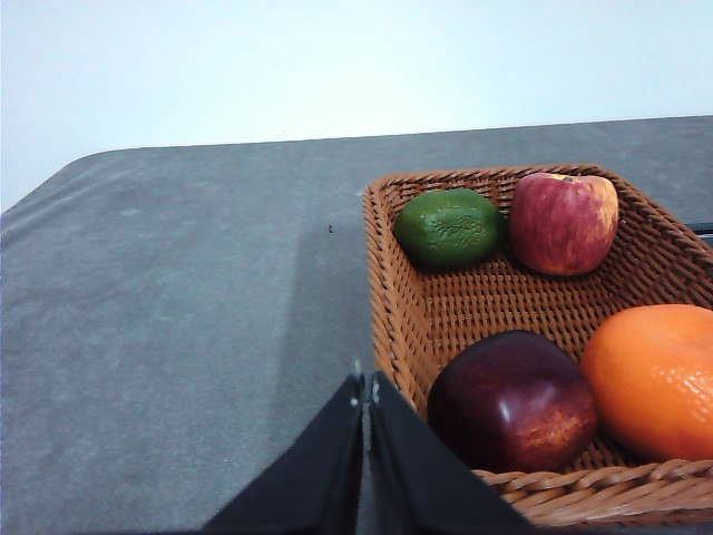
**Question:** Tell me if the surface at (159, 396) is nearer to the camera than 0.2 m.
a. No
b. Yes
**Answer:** a

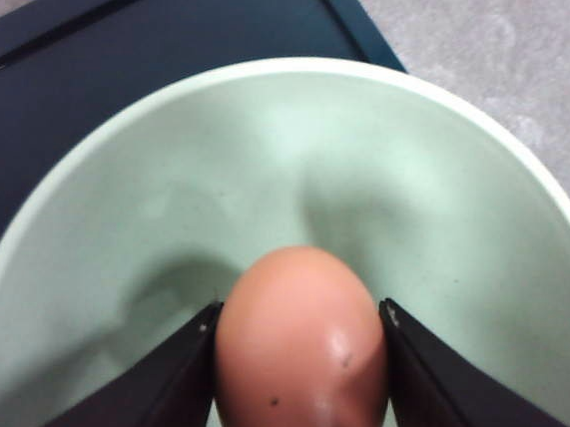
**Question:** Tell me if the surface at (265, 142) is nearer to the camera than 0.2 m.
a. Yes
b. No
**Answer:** a

